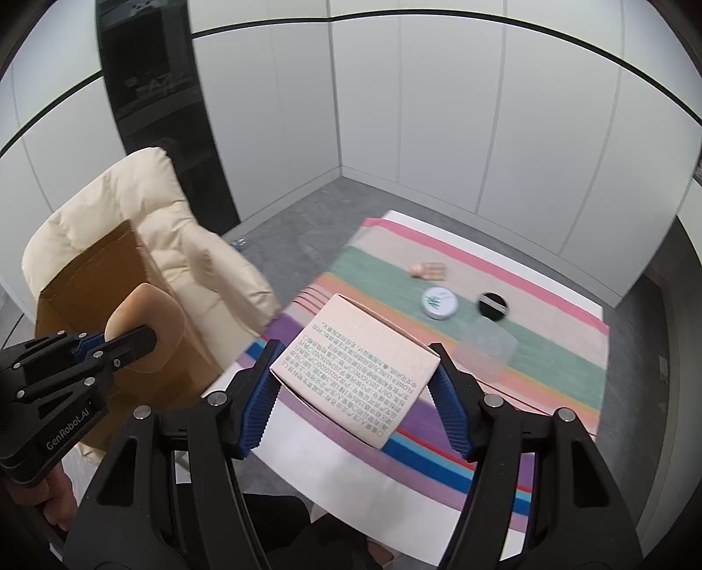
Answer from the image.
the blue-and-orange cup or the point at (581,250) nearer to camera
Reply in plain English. I can't find the blue-and-orange cup in this picture.
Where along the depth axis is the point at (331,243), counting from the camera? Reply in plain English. The estimated depth of the point at (331,243) from the camera is 1225 mm.
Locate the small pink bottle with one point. (428,270)
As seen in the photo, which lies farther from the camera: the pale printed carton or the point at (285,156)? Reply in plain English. From the camera's viewpoint, the farther of the pale printed carton and the point at (285,156) is the point at (285,156).
